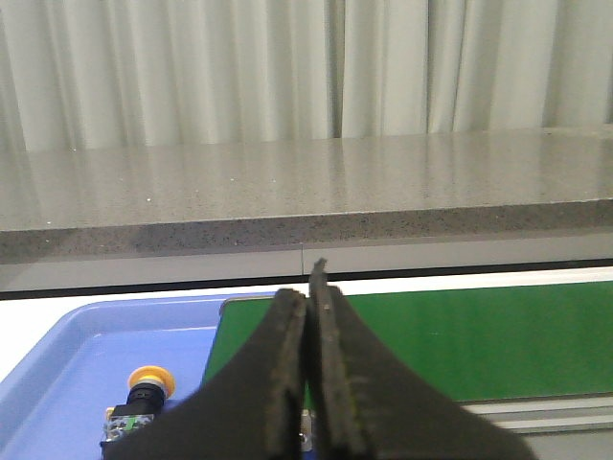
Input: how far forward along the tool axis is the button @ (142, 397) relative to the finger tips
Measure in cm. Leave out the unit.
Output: 20.9
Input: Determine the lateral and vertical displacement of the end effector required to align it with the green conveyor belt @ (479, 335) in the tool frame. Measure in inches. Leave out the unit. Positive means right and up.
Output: (5.5, -6.0)
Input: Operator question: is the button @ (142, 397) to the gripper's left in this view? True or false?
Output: True
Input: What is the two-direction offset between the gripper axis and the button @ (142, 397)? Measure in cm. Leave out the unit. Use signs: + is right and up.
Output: (-12.9, -20.1)
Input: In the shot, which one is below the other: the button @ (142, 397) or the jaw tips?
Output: The button @ (142, 397)
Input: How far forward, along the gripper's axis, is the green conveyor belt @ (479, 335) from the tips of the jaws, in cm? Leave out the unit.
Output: 21.8
